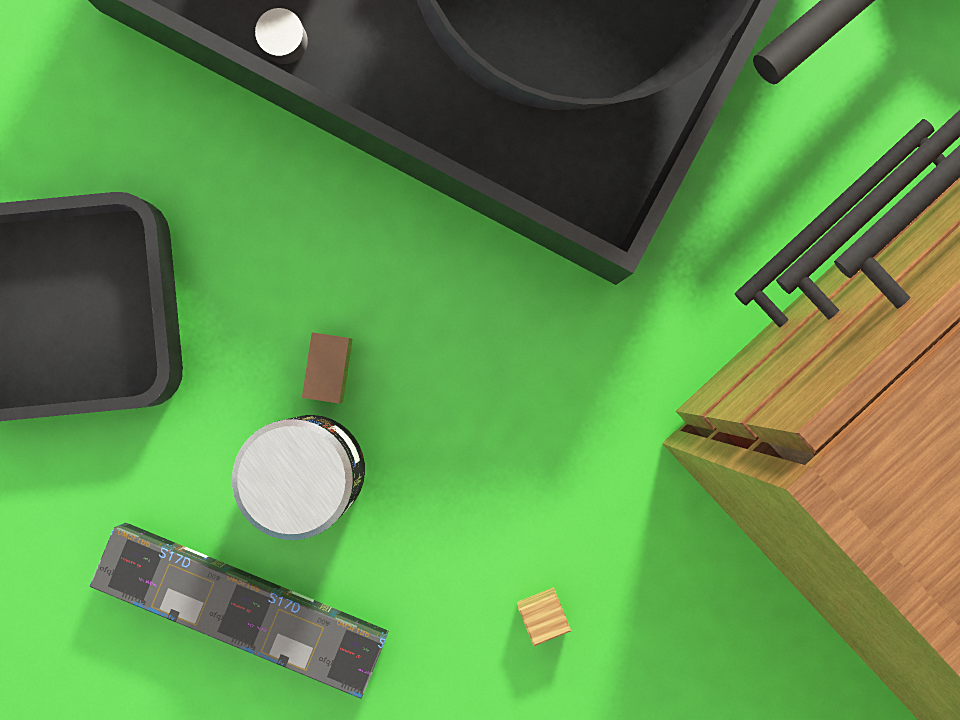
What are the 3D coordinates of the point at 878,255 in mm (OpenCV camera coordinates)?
(237, -62, 904)

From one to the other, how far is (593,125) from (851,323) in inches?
12.71

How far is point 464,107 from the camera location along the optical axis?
1036 mm

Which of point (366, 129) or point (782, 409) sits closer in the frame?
point (782, 409)

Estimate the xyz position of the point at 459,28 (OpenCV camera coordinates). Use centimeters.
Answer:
(-1.3, -20.5, 94.0)

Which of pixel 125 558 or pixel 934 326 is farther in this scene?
pixel 125 558

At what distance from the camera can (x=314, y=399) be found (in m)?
1.008

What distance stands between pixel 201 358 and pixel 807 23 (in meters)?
0.454

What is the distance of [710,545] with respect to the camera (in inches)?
40.79

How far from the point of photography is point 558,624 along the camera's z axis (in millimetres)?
1003

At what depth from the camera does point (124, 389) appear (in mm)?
1034

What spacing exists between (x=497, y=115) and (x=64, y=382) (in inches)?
13.64

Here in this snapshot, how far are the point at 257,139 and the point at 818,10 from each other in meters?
0.381

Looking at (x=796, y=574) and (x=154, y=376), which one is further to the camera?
(x=154, y=376)

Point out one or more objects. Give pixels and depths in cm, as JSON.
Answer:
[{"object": "box", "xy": [239, 609], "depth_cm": 99.9}, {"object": "cap", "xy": [281, 36], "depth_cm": 100.8}]

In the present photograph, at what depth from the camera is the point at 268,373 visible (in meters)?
1.037

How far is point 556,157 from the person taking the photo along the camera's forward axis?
1.036m

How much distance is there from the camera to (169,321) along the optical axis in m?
1.007
